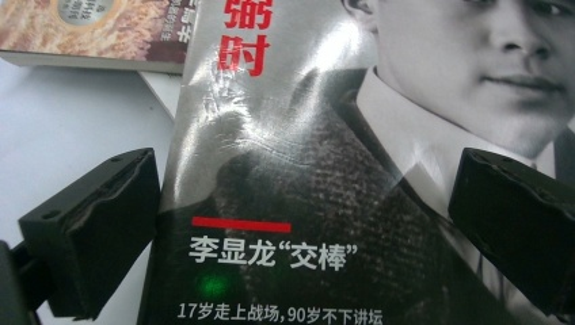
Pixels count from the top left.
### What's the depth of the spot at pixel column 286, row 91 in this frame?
approximately 10 cm

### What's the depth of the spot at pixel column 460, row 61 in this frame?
approximately 11 cm

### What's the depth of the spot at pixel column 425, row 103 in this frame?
approximately 11 cm

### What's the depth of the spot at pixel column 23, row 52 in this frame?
approximately 12 cm

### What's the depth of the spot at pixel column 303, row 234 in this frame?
approximately 9 cm

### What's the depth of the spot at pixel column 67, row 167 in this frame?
approximately 12 cm

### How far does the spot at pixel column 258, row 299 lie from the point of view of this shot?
approximately 8 cm

